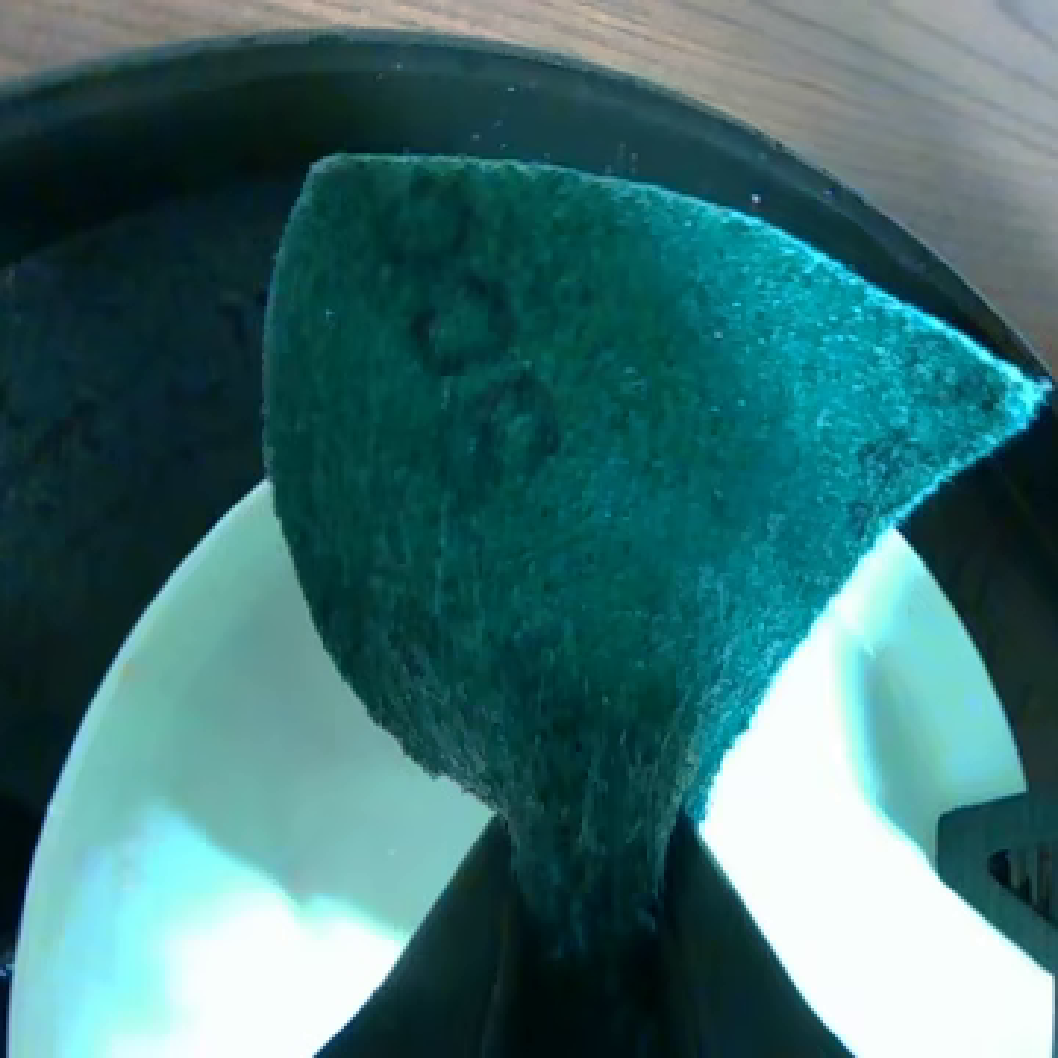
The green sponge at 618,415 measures 5.8 centimeters across.
